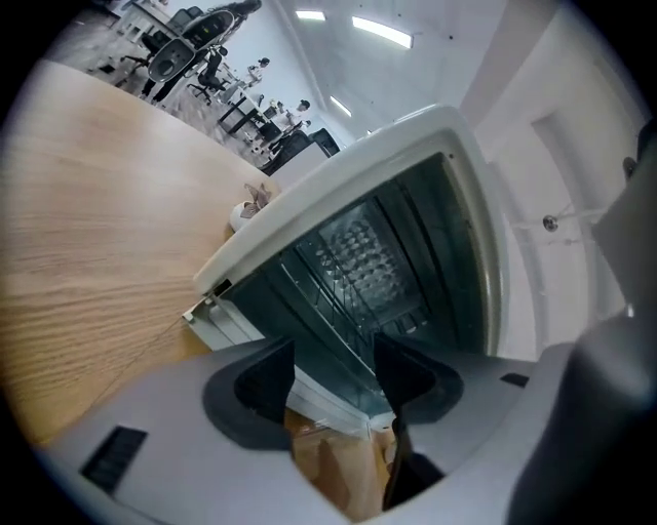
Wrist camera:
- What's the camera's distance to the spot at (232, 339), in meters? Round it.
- 0.11 m
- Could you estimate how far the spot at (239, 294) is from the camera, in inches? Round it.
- 5 in
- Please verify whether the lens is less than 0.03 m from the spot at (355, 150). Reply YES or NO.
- NO
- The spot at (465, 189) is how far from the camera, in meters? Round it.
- 0.08 m
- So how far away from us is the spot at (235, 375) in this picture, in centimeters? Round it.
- 4 cm
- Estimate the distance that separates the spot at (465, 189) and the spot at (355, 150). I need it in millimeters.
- 78 mm
